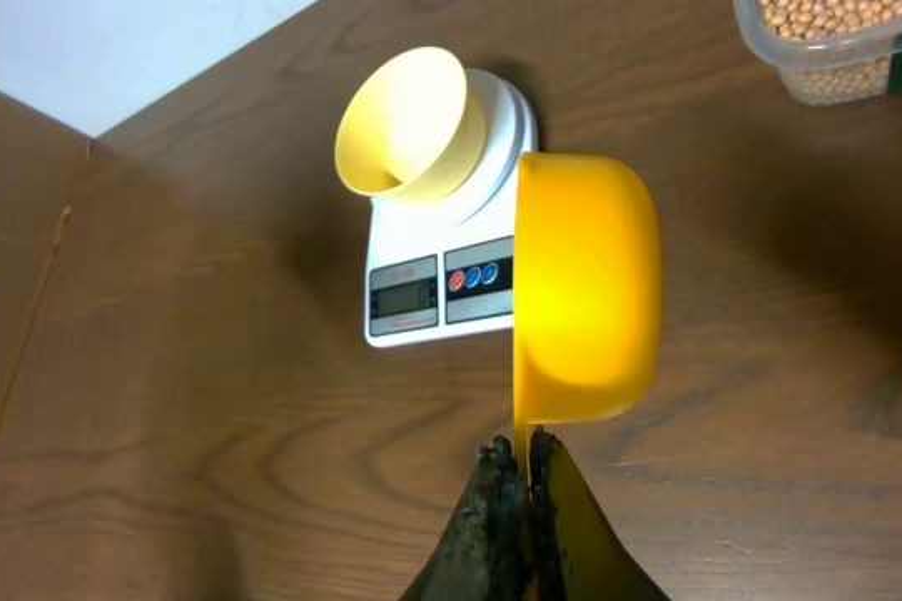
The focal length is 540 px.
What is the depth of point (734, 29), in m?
0.368
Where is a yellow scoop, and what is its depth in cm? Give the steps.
Position in the image: (587, 226)
Edges: (587, 156), (587, 419)
Size in the image = 419 - 156 = 263 px
Physical size ≈ 5.2 cm
Depth = focal length × physical size / size in the image = 540 × 5.2 / 263 = 10.7 cm
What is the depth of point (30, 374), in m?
0.756
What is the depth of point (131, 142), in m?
0.850
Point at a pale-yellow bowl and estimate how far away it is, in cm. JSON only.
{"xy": [411, 124], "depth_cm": 42.7}
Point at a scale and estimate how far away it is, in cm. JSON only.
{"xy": [438, 289], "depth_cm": 40.2}
